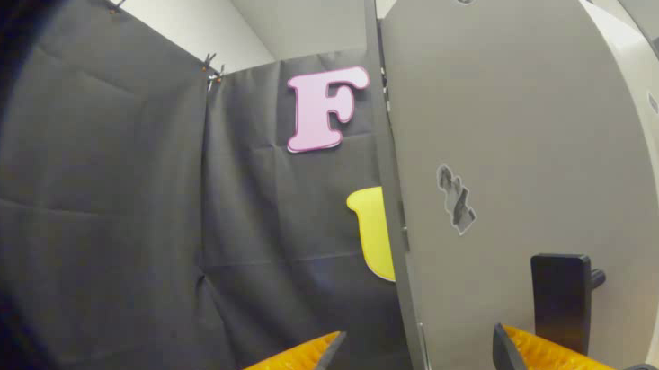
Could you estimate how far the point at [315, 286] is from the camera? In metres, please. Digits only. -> 0.873
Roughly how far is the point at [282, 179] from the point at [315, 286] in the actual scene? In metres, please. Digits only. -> 0.413
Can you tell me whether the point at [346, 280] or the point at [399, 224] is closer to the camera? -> point at [399, 224]
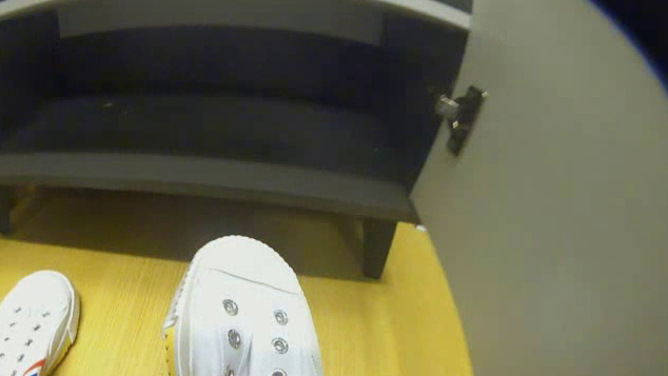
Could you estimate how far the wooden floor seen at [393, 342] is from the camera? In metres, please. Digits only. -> 0.301
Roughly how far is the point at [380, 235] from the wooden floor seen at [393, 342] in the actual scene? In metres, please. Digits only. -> 0.123
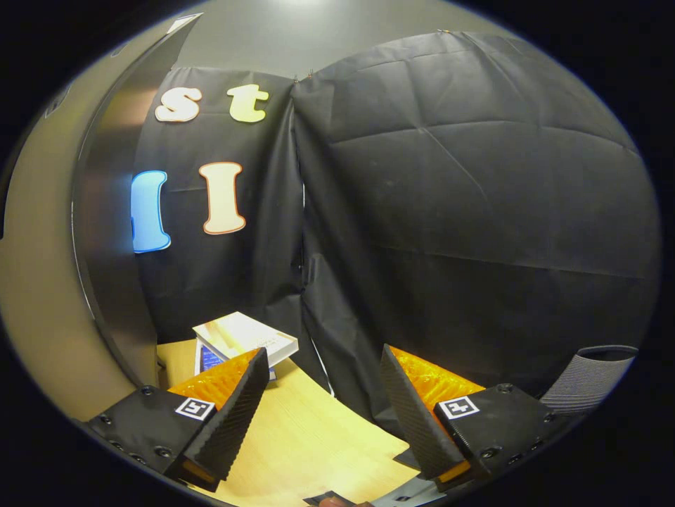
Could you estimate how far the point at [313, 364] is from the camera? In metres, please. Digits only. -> 0.809
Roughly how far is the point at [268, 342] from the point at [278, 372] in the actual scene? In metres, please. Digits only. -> 0.125
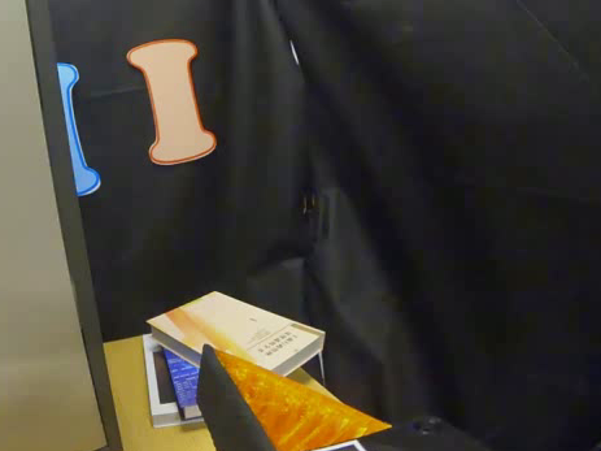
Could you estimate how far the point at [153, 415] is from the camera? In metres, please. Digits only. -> 0.550
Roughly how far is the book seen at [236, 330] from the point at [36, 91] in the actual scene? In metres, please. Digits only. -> 0.542
